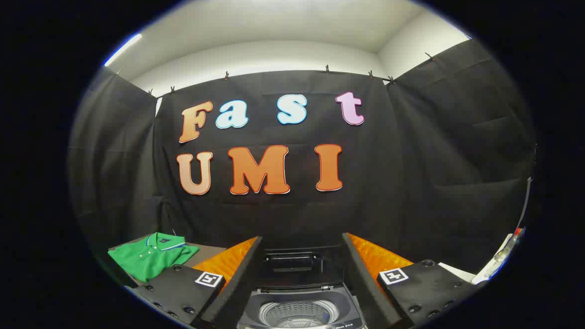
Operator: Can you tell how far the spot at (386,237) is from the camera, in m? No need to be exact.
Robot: 0.88
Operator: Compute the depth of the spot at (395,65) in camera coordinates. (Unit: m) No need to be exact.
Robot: 1.35
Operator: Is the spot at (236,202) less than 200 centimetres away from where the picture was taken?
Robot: Yep.
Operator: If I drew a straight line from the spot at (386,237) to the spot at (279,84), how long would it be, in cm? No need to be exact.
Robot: 146
